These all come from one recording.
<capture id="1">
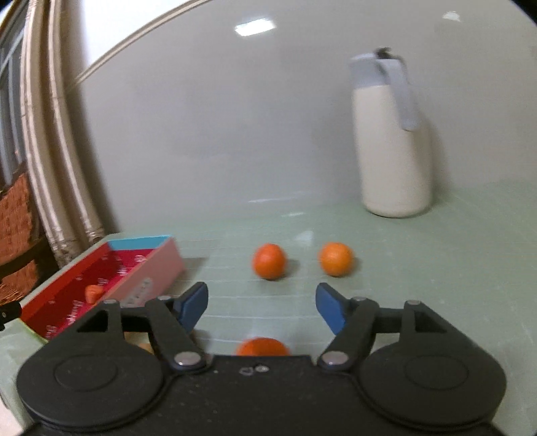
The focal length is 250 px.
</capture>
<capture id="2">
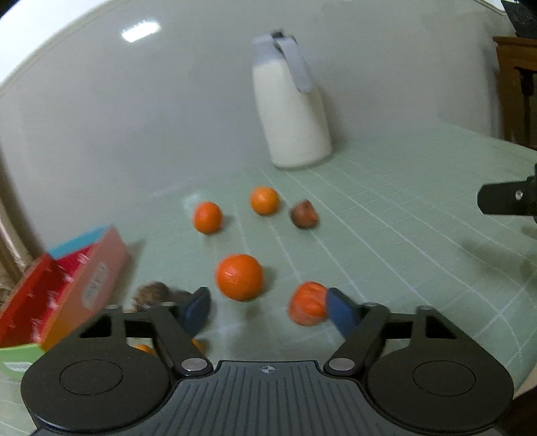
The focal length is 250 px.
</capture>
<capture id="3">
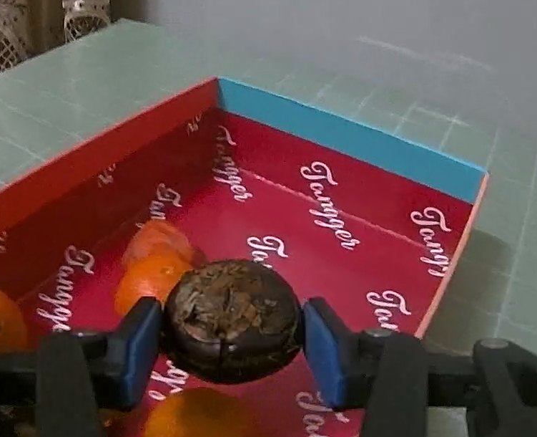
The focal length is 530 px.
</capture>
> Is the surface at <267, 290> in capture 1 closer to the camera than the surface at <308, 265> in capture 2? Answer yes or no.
no
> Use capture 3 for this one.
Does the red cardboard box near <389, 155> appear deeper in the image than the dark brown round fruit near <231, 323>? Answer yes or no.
yes
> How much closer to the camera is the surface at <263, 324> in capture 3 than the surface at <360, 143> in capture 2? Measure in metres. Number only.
0.377
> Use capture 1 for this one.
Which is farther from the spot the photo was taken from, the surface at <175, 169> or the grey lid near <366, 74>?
surface at <175, 169>
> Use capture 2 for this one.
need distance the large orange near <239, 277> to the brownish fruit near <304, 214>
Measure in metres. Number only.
0.107
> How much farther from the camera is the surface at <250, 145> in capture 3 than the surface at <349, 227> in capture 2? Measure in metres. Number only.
0.055
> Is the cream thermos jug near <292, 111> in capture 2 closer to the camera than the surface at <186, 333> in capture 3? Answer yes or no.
no
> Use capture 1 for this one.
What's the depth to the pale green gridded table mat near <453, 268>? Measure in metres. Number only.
0.211
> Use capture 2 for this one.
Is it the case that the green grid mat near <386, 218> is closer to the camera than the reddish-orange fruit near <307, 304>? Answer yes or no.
no
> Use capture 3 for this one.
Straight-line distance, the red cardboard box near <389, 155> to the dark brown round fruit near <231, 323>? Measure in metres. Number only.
0.167
